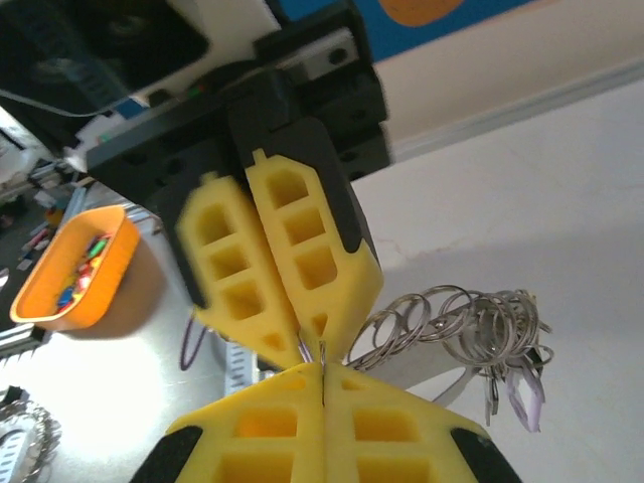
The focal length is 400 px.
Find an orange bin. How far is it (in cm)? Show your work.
Position in the image: (34, 304)
Opposite edges: (46, 328), (121, 207)
Apparent span = √((121 - 46)² + (328 - 207)²) = 142 px
Actual span ≈ 24.3 cm
Distance from the camera = focal length × actual span / apparent span = 400 × 24.3 / 142 = 68.5 cm
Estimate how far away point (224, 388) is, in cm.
52.3
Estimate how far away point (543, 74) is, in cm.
69.9
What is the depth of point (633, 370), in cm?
38.4
